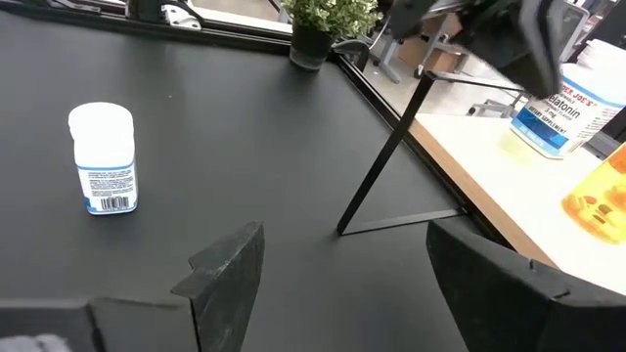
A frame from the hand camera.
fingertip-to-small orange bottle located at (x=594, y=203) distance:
179 mm
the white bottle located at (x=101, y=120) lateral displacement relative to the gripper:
164 mm to the left
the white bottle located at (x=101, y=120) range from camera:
225 mm
